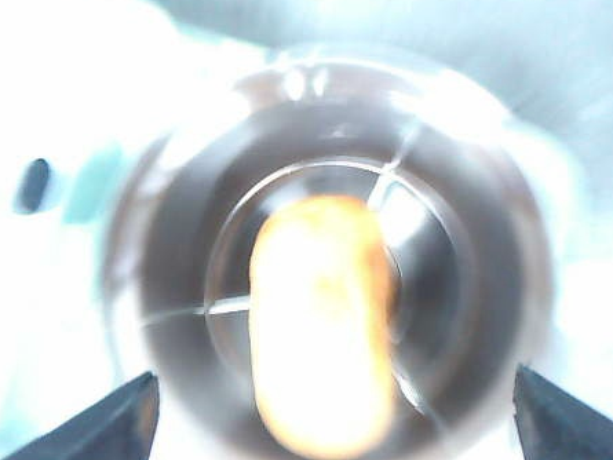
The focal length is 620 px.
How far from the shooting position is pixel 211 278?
0.875 ft

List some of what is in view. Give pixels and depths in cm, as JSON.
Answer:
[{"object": "steamer", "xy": [159, 285], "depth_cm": 24.0}, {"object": "orange-brown potato", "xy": [318, 324], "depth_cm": 21.5}]

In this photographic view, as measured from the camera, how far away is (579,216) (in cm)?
34.5

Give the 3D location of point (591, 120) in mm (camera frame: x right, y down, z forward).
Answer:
(162, -62, 349)

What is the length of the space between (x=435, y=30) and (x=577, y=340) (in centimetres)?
19.6

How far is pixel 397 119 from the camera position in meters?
0.228

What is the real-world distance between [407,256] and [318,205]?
0.242 feet

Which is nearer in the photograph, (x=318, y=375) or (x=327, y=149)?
(x=318, y=375)

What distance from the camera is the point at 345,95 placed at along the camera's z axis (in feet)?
0.751

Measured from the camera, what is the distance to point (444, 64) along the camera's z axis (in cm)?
36.3

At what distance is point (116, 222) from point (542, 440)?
0.168 meters

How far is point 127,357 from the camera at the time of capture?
0.226 metres

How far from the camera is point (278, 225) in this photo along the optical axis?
21.5 cm

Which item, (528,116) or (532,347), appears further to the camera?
(528,116)

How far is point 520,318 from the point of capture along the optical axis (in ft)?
0.736

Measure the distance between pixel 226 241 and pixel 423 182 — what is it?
86 mm

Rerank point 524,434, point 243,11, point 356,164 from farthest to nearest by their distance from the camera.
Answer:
point 243,11 > point 356,164 > point 524,434

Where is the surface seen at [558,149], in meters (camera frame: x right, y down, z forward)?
(0.144, -0.046, 0.350)
